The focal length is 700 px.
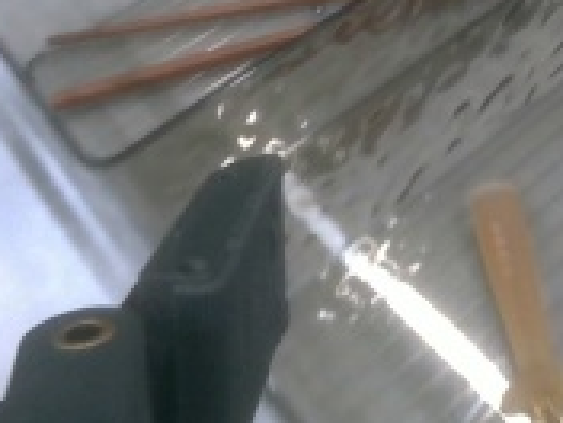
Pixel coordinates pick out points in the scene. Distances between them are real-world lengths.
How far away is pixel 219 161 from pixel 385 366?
91mm

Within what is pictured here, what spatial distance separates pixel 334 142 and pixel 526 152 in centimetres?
10.3

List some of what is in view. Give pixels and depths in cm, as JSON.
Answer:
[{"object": "wooden-handled spoon", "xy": [526, 331], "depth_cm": 23.4}]

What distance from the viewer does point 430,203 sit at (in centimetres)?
27.1

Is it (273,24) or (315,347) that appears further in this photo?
(273,24)

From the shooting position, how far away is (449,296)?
0.251 metres

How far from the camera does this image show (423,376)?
0.239m

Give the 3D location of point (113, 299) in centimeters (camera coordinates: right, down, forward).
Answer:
(-6.3, 3.3, 28.0)

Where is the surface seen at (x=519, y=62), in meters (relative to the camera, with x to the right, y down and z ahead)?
(0.092, -0.057, 0.255)

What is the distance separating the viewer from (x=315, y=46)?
23.1 centimetres

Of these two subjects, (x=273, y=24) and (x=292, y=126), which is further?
(x=273, y=24)

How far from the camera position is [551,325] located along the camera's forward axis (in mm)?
237

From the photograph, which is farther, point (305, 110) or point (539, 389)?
point (305, 110)

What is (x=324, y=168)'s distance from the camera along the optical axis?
22.2 cm

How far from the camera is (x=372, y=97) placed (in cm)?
21.1

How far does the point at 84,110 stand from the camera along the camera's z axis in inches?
12.94

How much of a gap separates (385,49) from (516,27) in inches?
1.93
